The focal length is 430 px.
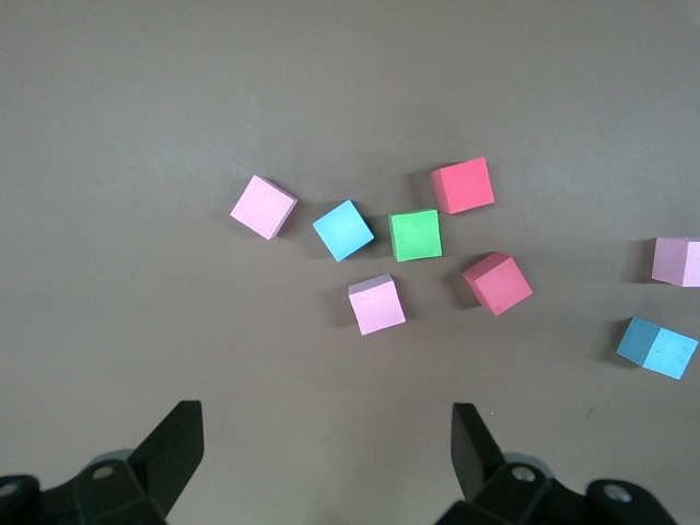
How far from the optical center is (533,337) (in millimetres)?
646

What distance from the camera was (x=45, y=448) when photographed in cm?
66.3

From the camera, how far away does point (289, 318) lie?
63.6 centimetres

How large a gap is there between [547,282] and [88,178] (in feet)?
2.250

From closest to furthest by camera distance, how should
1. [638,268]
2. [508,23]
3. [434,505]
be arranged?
[508,23]
[638,268]
[434,505]

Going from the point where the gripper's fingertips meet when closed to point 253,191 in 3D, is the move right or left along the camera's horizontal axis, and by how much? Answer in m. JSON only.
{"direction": "left", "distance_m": 0.120}

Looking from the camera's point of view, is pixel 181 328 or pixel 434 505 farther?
pixel 434 505

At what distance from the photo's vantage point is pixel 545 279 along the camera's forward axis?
63.3cm

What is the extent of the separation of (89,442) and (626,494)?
776 mm

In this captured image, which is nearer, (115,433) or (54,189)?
(54,189)

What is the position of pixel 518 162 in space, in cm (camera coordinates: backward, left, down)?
(-60.5, -23.7, -15.0)

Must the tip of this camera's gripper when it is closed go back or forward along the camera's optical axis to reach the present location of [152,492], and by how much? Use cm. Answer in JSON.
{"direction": "back", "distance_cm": 4.7}

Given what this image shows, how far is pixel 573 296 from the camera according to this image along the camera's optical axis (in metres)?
0.637

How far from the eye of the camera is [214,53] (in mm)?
574

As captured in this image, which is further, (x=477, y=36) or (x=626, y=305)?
(x=626, y=305)

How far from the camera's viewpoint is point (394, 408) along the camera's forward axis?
0.662 metres

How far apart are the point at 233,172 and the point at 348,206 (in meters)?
0.178

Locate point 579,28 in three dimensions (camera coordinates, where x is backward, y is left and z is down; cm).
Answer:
(-57.7, -31.0, -32.7)

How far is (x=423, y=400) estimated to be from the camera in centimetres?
66.0

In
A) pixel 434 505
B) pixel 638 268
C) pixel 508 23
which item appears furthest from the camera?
pixel 434 505

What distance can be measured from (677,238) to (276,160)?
0.579m

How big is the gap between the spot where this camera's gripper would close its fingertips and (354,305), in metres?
0.411

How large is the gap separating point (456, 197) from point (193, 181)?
1.204ft

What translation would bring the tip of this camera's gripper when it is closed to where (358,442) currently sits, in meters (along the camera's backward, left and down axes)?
(-0.506, -0.018, 0.215)

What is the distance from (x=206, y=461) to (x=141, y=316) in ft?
0.827

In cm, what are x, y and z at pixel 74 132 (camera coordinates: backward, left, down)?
(-58.7, 39.0, -18.8)

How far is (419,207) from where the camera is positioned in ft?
2.013
